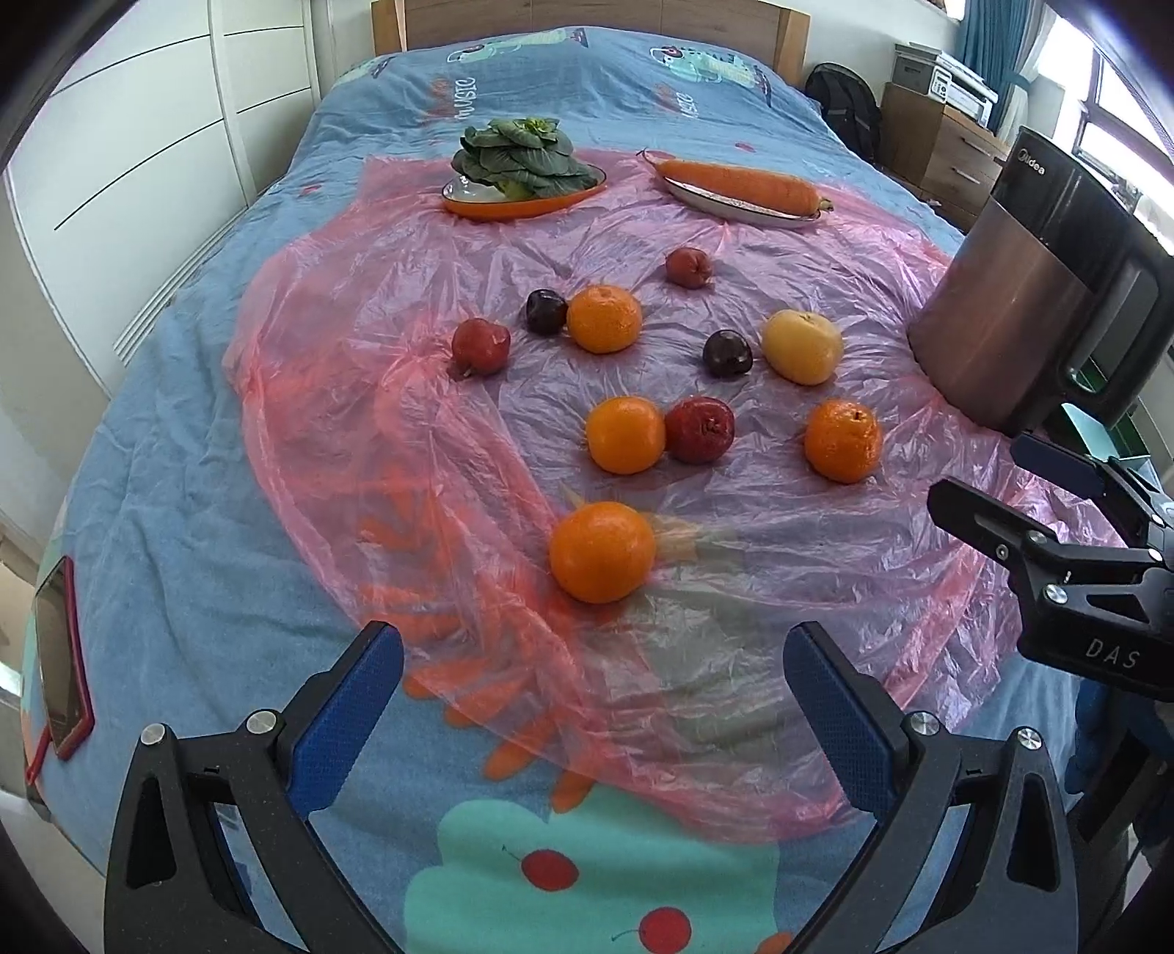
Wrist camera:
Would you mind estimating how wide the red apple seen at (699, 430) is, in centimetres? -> It measures about 3.4 centimetres.
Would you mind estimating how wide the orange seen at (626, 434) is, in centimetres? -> It measures about 3.8 centimetres.
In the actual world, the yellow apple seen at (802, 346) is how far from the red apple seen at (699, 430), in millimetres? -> About 99 millimetres.
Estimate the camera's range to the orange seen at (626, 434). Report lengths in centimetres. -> Roughly 20.2 centimetres from the viewpoint.
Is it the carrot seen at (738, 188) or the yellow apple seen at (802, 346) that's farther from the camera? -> That's the carrot.
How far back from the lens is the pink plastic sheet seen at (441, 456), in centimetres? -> The depth is 19.8 centimetres.
